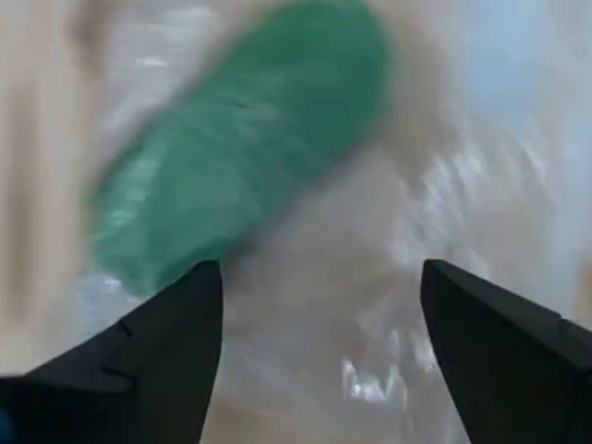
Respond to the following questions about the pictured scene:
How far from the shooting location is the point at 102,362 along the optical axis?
0.061m

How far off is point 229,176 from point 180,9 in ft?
0.290

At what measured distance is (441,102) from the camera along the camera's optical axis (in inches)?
6.55

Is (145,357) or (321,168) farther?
(321,168)

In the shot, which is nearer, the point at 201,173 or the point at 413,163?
the point at 201,173

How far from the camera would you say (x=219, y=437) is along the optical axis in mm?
158

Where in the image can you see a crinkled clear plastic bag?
[472,224]

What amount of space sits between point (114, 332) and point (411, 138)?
12.6 centimetres

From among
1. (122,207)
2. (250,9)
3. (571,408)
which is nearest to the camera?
(571,408)

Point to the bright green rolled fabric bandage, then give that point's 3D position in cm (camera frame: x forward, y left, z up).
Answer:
[240,138], at (14.1, 1.7, 2.5)

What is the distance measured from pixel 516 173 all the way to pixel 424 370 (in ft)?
0.238

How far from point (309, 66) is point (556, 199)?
0.093 meters

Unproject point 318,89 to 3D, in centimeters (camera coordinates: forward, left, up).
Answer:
(14.5, -0.7, 4.1)

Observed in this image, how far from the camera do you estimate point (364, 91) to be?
5.95 inches

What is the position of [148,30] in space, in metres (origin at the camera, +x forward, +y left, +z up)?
(0.185, 0.060, 0.077)

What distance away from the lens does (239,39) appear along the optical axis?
0.148 meters

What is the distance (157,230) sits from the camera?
13.7 cm

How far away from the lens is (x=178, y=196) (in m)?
0.138

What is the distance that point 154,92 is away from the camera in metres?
0.180
